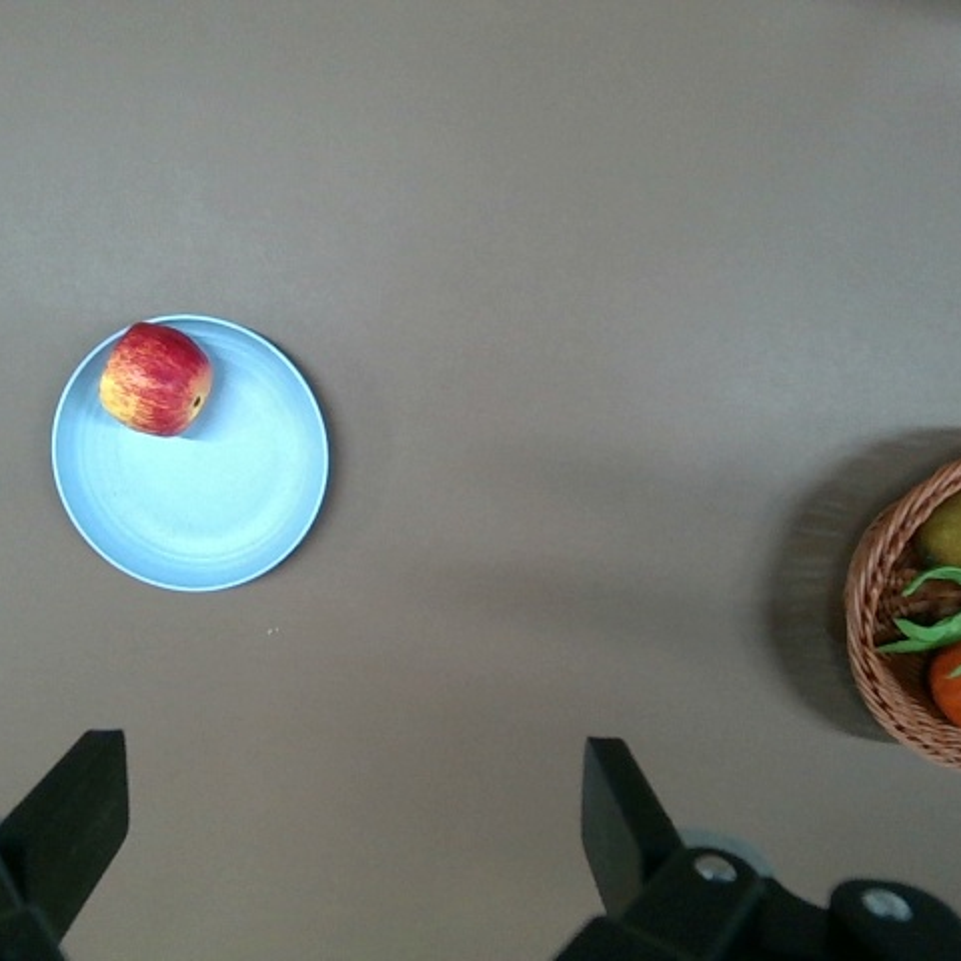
Query: I'm about to grab the apple at (155, 381). How wide is it in millimeters?
Result: 67 millimetres.
Query: Of the apple at (155, 381) and the blue plate at (201, 509), which sits deeper in the scene?
Result: The blue plate.
